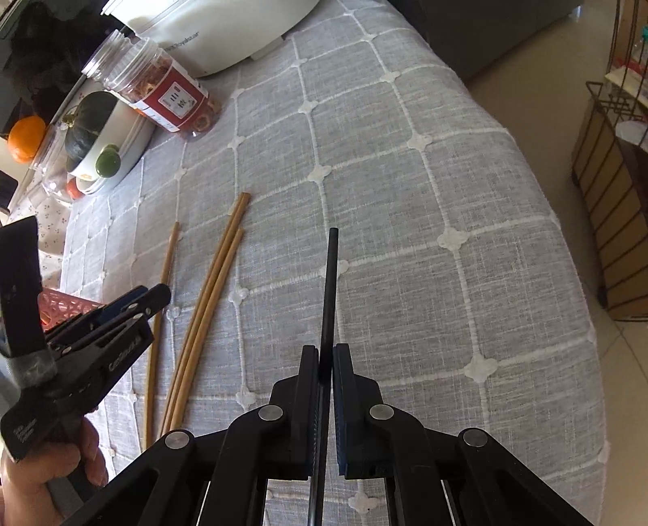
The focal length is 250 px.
the floor near (539, 109) camera distance = 42.1 cm
camera depth of the point at (389, 78) = 19.4 cm
Euclidean distance the point at (389, 78) to the floor near (539, 109) = 48.3 cm
distant one of the point at (450, 378), the point at (188, 448) = the point at (450, 378)
point-to-point distance the point at (418, 324)–the point at (450, 378) = 3.4 cm
depth reading for the point at (167, 122) = 23.7 cm
depth of the point at (418, 324) = 15.0 cm
the point at (167, 122) / the point at (188, 448) distance = 28.8 cm
